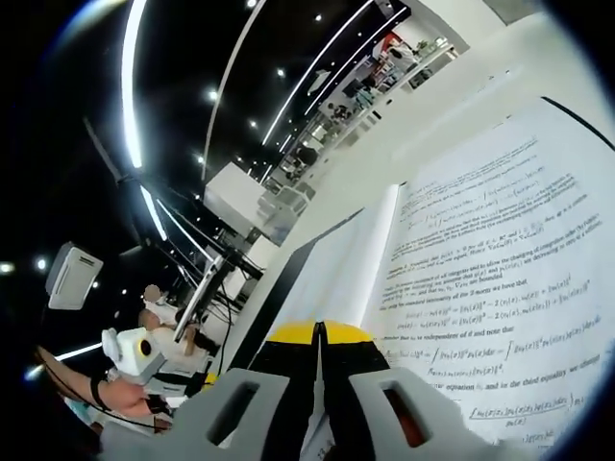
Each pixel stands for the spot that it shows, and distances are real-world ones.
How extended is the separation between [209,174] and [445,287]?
5.139m

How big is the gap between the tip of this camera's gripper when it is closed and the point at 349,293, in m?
0.042

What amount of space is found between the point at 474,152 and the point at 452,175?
0.032m

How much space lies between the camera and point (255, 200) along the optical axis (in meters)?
4.390

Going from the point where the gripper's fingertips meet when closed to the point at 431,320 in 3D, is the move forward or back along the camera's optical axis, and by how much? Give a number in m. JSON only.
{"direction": "back", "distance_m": 0.048}

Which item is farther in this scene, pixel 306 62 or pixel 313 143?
pixel 313 143

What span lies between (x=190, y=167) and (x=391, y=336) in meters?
4.462

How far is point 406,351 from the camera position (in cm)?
7.7

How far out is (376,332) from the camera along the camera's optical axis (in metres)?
0.103

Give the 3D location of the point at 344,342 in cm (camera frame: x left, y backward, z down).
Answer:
(-1.4, -8.5, 5.0)

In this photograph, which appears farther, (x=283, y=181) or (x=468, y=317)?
(x=283, y=181)

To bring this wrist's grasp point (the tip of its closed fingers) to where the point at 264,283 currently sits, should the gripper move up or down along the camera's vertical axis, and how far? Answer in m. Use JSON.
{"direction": "down", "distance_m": 0.061}

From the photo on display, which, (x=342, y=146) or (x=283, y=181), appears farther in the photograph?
(x=283, y=181)

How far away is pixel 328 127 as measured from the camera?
466.8 cm

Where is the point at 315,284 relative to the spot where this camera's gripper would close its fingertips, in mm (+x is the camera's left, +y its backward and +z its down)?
(3, -110, -3)

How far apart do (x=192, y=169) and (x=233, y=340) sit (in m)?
4.261

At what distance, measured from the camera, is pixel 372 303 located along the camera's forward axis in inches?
4.88

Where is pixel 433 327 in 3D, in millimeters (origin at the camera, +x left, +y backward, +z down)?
(-54, -74, 42)

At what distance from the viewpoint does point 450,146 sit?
6.76 inches

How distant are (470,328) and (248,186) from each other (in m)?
4.881

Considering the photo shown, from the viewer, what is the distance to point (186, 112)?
7.510 feet

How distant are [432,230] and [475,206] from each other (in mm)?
33

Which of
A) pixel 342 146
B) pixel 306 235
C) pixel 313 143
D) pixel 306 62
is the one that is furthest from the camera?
pixel 313 143

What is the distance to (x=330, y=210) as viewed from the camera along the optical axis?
1.405 ft

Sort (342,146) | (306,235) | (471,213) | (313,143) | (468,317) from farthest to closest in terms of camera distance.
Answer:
(313,143)
(342,146)
(306,235)
(471,213)
(468,317)

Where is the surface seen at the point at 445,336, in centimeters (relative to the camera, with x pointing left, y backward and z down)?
(-5.6, -6.6, 4.4)

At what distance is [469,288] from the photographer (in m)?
0.070
